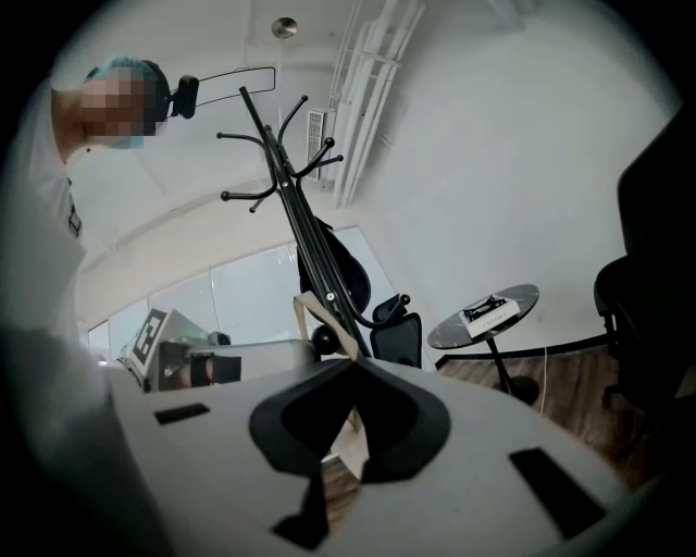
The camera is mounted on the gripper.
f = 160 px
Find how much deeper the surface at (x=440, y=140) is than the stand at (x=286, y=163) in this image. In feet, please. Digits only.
2.7
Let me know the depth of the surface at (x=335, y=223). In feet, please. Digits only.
7.7
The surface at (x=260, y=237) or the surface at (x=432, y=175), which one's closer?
surface at (x=432, y=175)
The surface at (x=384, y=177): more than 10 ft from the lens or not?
No.
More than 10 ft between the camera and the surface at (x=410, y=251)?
No.
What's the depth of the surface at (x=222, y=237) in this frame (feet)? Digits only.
6.2
